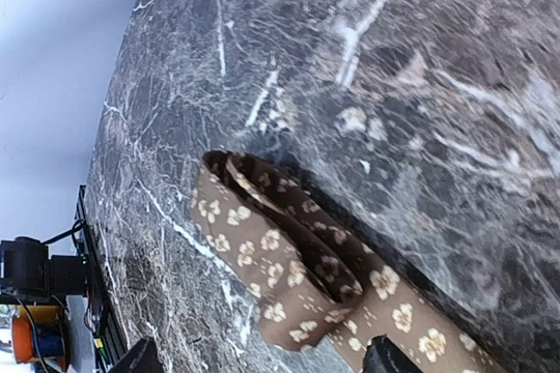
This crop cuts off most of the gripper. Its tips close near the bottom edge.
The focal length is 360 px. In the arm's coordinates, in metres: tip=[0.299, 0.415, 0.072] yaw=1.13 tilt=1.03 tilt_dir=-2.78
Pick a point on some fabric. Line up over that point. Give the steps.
Fabric: pixel (318, 284)
Spot straight below the gripper: (367, 326)
Gap right in the image ~ -0.009 m
Gap up in the image ~ 0.018 m
Image right, in the arm's axes = (cos(yaw), sin(yaw)) = (cos(1.13), sin(1.13)) = (0.427, 0.904)
Image up, in the arm's axes = (-sin(yaw), cos(yaw)) = (-0.904, 0.427)
Move = gap right * image right + gap up * image up = -0.009 * (0.427, 0.904) + 0.018 * (-0.904, 0.427) = (-0.020, 0.000) m
Target = tip + move = (0.299, 0.415) + (-0.020, 0.000) = (0.279, 0.415) m
Length of the move = sqrt((-0.020)**2 + 0.000**2) = 0.02000 m
Already lined up (within 0.02 m)? 0.02000 >= 0.02, so no
